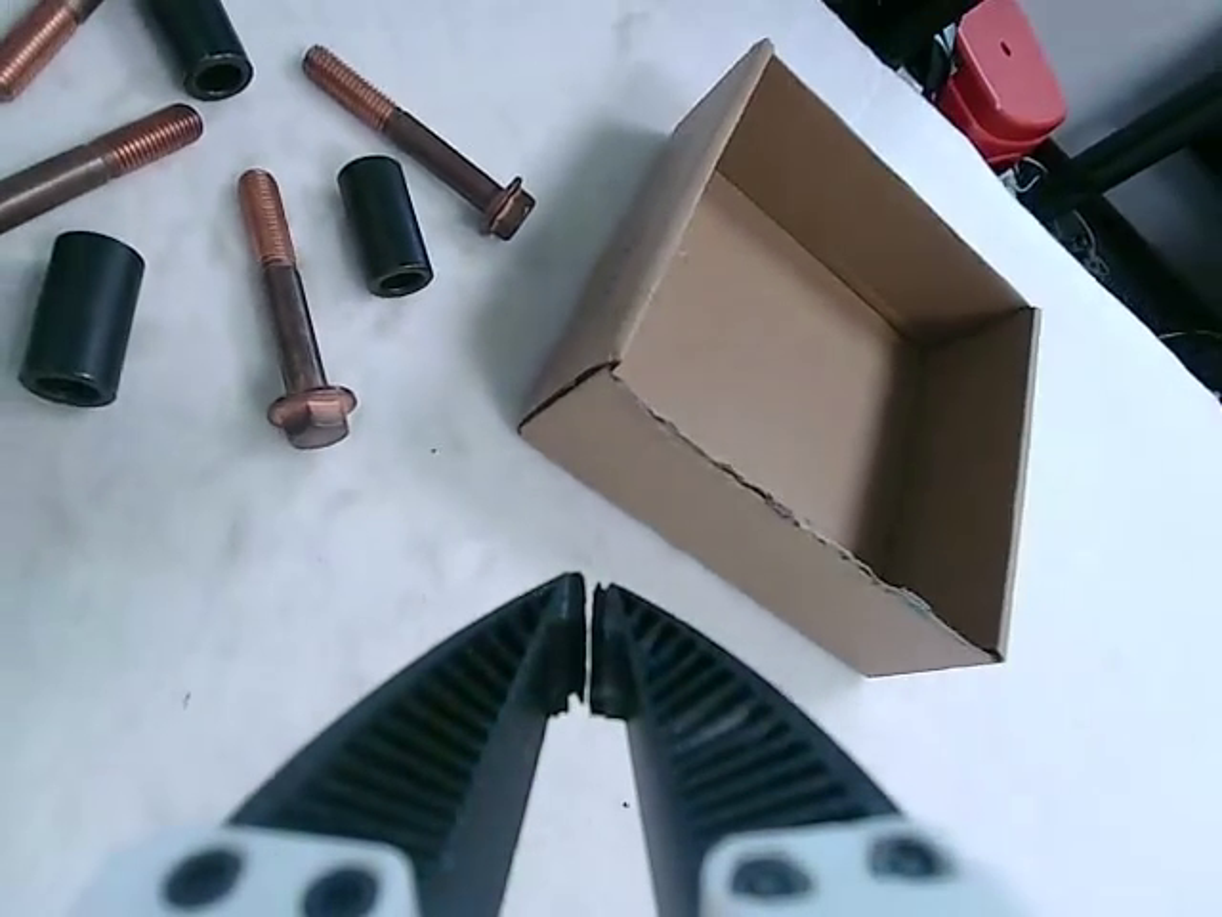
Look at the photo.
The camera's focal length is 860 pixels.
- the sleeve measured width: 1.6 centimeters
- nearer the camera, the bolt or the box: The bolt
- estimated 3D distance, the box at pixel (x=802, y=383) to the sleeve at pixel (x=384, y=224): 16.0 centimeters
